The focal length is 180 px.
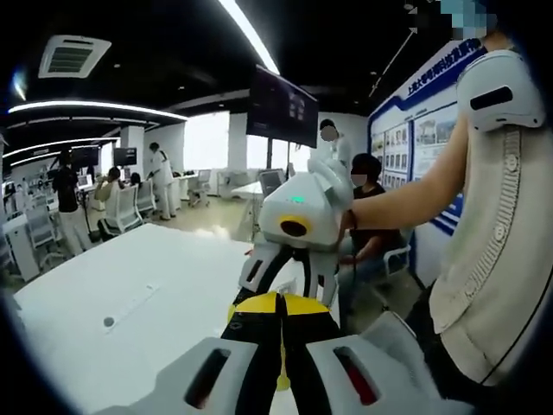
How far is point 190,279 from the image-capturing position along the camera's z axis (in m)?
0.559

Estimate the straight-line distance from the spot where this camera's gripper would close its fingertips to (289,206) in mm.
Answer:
56

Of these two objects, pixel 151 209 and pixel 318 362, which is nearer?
pixel 318 362

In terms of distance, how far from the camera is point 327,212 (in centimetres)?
14.6

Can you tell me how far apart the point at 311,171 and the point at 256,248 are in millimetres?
97

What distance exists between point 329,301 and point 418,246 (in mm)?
2304

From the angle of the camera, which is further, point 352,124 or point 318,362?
point 352,124

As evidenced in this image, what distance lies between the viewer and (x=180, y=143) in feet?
16.536

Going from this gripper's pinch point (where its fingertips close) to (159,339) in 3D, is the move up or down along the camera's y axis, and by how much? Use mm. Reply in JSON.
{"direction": "down", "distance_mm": 277}

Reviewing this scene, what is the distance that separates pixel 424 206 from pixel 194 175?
16.417 ft

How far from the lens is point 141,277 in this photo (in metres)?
0.505

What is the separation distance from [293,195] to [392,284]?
2.078 m

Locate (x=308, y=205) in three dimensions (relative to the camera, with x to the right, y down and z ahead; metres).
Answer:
(0.022, -0.002, 0.142)

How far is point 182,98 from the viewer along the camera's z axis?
3.576 metres

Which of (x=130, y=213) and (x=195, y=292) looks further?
(x=130, y=213)

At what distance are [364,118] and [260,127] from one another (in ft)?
14.983

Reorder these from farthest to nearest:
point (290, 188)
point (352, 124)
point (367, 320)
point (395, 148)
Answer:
point (352, 124)
point (395, 148)
point (367, 320)
point (290, 188)

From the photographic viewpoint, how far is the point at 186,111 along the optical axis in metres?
4.455

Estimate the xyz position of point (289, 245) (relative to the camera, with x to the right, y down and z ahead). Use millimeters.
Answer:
(10, 40, 186)

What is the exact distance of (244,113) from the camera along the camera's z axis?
468.0 cm

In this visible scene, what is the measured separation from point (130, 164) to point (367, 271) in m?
4.069

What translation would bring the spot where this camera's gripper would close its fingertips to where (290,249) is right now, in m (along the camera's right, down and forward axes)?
(0.014, -0.006, 0.067)

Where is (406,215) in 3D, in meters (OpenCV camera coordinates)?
(0.216, 0.014, 0.260)

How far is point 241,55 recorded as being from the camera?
6.964 ft

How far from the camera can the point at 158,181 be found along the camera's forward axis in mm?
2976

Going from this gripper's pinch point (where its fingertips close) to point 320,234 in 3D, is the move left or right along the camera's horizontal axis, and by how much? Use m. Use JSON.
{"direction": "right", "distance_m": 0.037}

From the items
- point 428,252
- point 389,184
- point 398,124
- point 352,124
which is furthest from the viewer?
point 352,124
